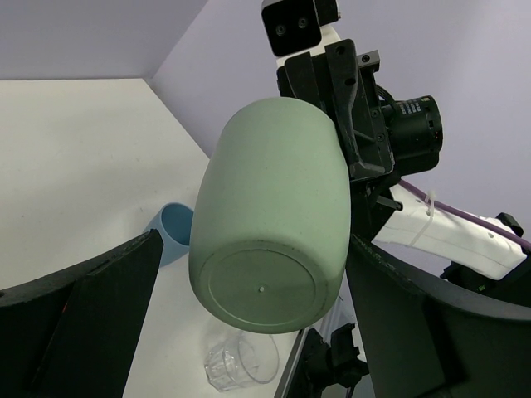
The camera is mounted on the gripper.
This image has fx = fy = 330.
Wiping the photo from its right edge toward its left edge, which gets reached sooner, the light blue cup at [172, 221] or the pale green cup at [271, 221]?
the pale green cup

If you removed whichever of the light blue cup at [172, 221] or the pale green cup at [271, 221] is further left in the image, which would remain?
the pale green cup

